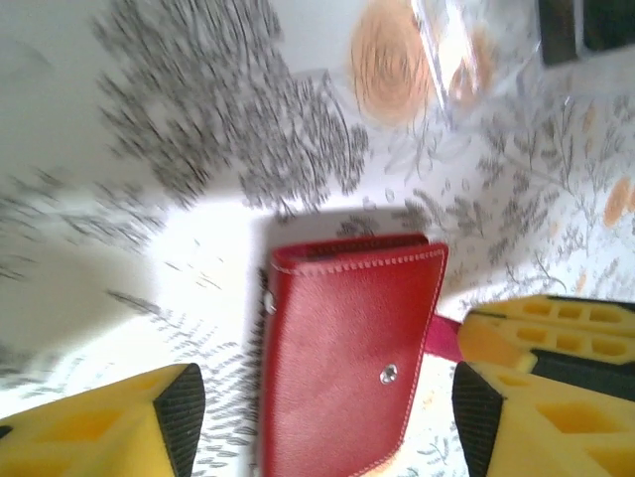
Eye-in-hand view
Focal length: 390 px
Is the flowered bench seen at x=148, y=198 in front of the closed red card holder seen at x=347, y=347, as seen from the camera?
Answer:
Yes.
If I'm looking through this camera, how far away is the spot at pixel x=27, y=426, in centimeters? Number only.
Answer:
6.3
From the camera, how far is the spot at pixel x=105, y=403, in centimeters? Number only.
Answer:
7.1
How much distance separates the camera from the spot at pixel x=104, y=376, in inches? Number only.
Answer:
4.2
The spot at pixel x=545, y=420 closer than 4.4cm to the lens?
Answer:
No.
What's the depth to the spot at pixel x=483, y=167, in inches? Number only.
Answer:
7.0
